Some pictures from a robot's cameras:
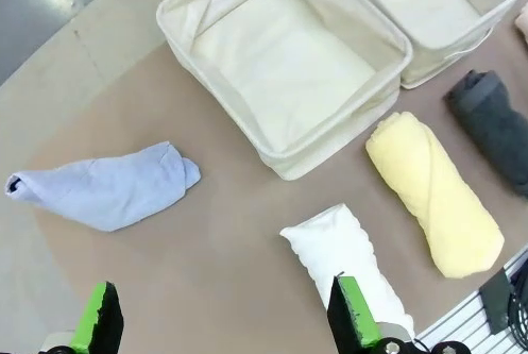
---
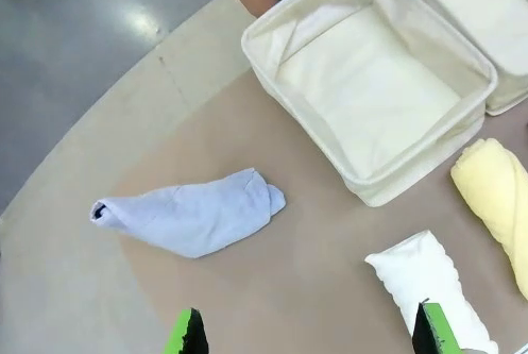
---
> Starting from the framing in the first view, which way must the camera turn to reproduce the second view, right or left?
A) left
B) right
A)
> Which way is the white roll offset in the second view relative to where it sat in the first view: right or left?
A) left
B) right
B)
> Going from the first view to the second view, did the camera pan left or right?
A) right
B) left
B)
